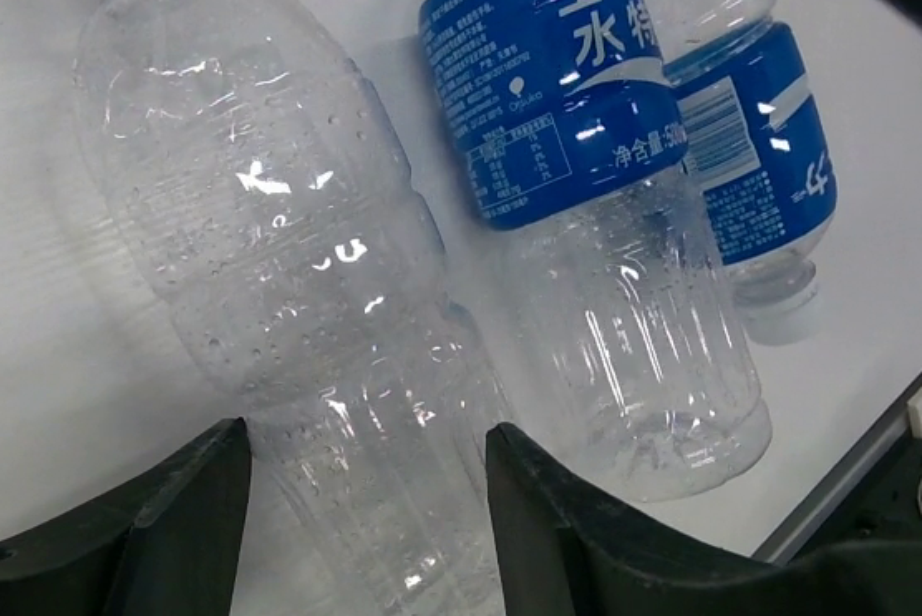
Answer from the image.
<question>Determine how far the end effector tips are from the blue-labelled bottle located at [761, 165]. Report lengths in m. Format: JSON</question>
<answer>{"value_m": 0.158}</answer>
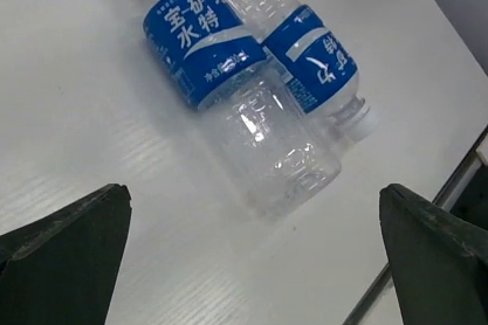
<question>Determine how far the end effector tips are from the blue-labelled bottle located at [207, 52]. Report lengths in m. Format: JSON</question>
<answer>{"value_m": 0.164}</answer>
